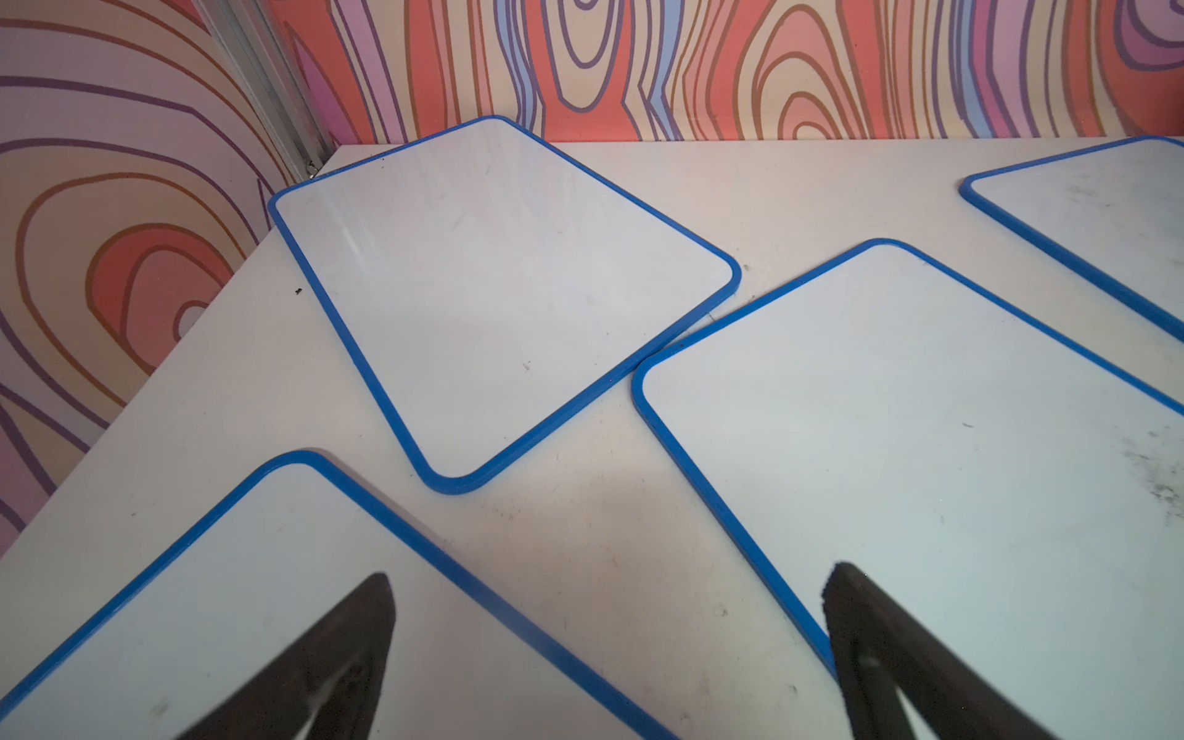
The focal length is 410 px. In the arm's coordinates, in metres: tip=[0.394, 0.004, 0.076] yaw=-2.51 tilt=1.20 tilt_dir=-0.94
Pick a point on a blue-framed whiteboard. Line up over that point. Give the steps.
Blue-framed whiteboard: pixel (298, 535)
Spot straight below the gripper: (595, 651)
Gap right in the image ≈ -0.123 m
Gap up in the image ≈ 0.039 m
Image right, in the arm's axes = (cos(yaw), sin(yaw)) = (cos(-2.51), sin(-2.51)) = (-0.807, -0.590)
Image up, in the arm's axes = (-sin(yaw), cos(yaw)) = (0.590, -0.807)
Move = gap right × image right + gap up × image up = -0.123 × (-0.807, -0.590) + 0.039 × (0.590, -0.807) = (0.122, 0.041) m
Target = tip + move = (0.394, 0.004) + (0.122, 0.041) = (0.516, 0.045) m
Length of the move = √(0.122² + 0.041²) = 0.129 m
Lined up to begin with (within 0.02 m)? 0.129 ≥ 0.02, so no
